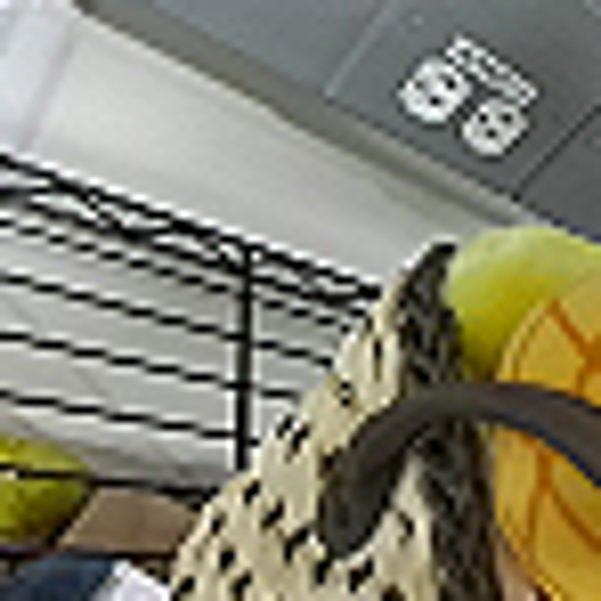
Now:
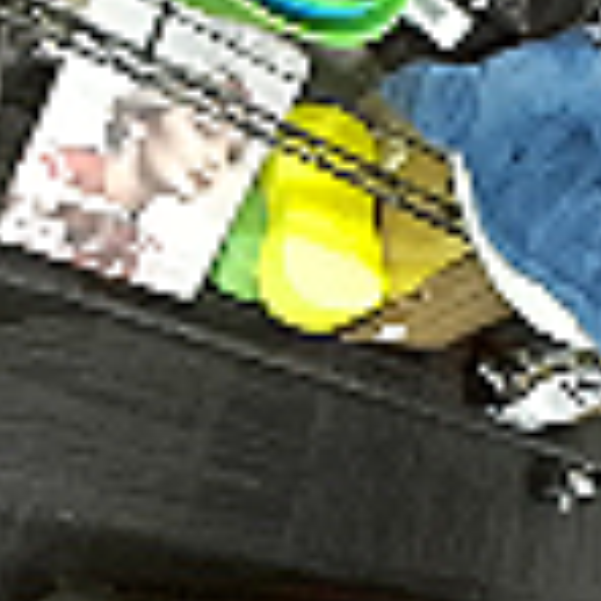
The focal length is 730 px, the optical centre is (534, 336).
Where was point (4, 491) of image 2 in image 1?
out of view
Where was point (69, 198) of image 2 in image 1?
out of view
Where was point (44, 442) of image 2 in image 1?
out of view
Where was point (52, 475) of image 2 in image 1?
out of view
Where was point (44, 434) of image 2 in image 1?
out of view
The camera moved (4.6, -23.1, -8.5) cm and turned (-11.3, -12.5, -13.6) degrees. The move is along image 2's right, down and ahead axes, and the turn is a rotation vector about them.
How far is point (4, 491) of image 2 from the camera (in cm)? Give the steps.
In image 1: out of view, so can't triangulate
Depth by eye ≈ 75.5 cm
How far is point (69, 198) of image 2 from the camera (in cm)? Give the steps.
In image 1: out of view, so can't triangulate
Depth by eye ≈ 65.8 cm
